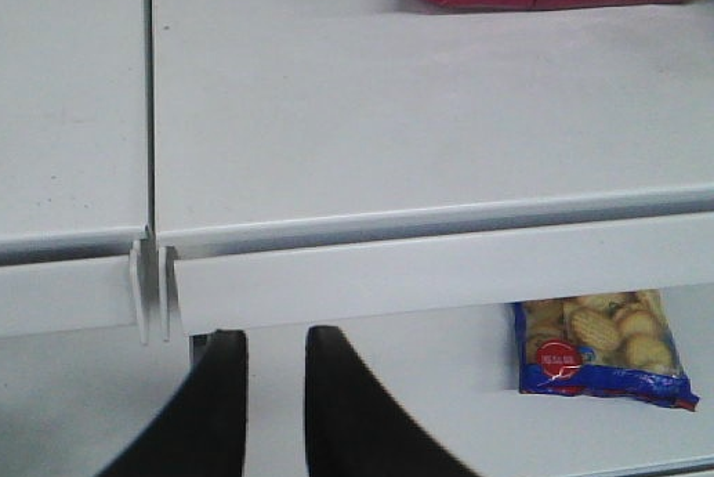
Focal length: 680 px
Is the blue snack bag still farther away than 16 centimeters along the line the tool tip is pointing? Yes or no? Yes
L/R offset to the blue snack bag from the tips in cm? Right 23.4 centimeters
